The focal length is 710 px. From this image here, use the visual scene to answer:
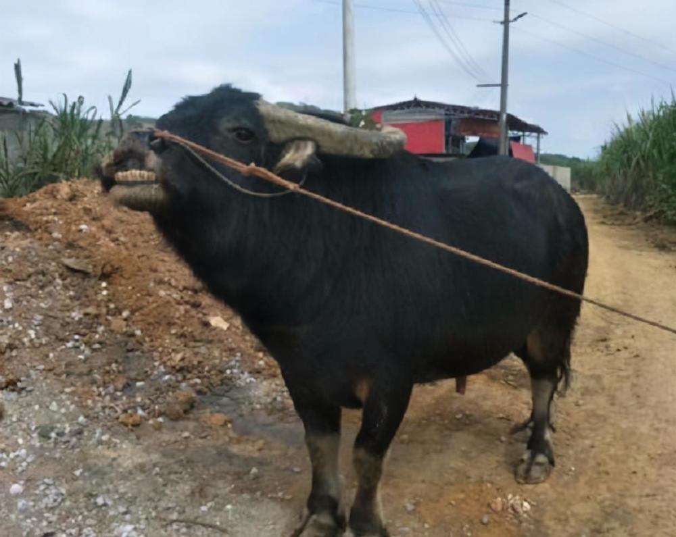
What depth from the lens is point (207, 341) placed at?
5336 mm

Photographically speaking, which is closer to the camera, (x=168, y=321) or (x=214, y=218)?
(x=214, y=218)

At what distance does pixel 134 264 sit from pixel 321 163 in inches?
130

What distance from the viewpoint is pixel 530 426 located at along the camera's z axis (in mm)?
4457

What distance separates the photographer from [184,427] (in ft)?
14.4

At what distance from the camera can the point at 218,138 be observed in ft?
8.93

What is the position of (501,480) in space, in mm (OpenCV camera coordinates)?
(902, 1169, 3908)

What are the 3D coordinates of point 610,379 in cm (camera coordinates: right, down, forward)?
(202, 82, 525)

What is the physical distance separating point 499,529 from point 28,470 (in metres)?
2.43

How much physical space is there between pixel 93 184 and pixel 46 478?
12.8ft

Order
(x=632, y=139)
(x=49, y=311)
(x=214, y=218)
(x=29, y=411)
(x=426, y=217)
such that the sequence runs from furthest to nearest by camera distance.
(x=632, y=139), (x=49, y=311), (x=29, y=411), (x=426, y=217), (x=214, y=218)

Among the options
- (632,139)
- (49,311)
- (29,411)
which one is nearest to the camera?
(29,411)

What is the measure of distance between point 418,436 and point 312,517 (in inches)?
50.1

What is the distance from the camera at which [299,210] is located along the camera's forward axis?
292 cm

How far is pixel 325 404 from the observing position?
10.4 feet

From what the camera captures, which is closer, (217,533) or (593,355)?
(217,533)

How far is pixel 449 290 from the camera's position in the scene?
320 cm

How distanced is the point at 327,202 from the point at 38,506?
6.89 feet

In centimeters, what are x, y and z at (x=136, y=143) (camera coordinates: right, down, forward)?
(-74, -46, 259)

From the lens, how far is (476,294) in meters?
3.32

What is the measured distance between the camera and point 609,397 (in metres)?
4.94

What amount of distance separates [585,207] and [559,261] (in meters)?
18.1
